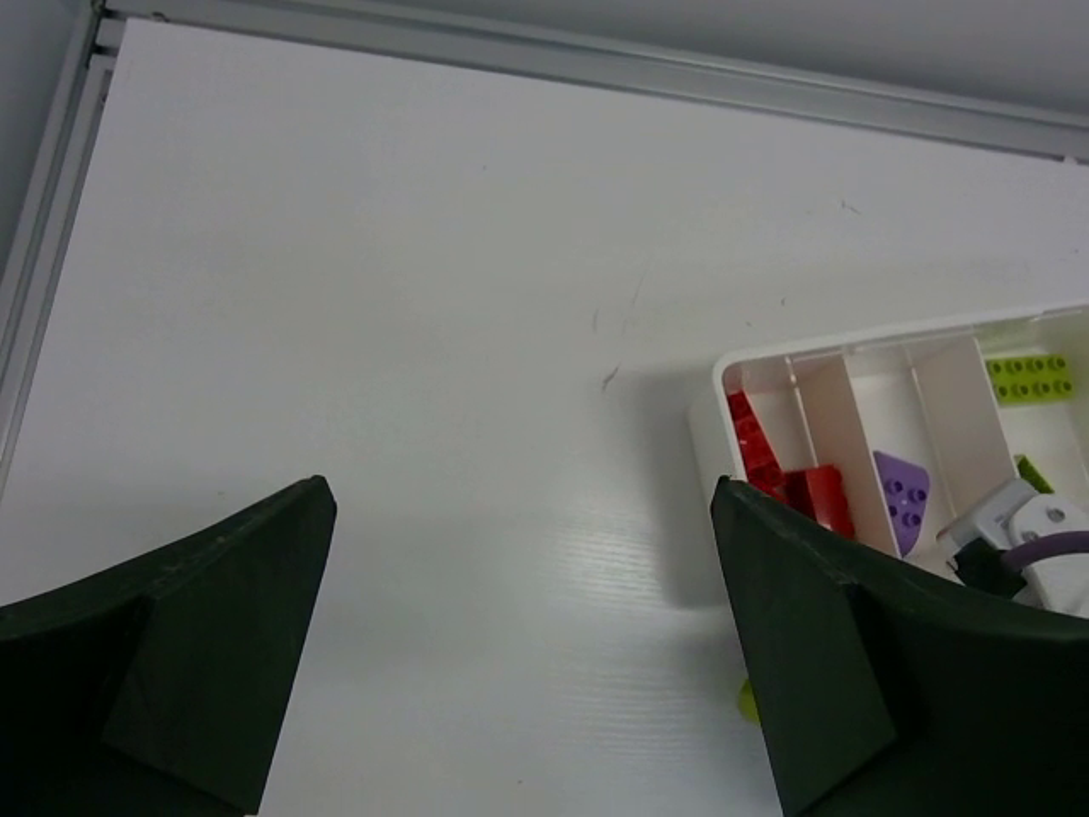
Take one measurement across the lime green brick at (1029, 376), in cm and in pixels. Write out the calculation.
True size: about 3.1 cm
Opposite edges: (1028, 356), (1031, 402)
Size in pixels = sqrt((1031 - 1028)^2 + (402 - 356)^2) = 46 px
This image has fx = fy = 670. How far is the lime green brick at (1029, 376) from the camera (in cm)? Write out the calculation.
Distance = focal length * true size / size in pixels = 670 * 3.1 / 46 = 45.2 cm
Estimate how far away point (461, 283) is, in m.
0.44
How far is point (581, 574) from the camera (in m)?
0.41
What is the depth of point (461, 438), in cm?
41.6
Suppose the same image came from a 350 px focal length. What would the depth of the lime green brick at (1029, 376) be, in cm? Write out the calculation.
Distance = focal length * true size / size in pixels = 350 * 3.1 / 46 = 23.6 cm
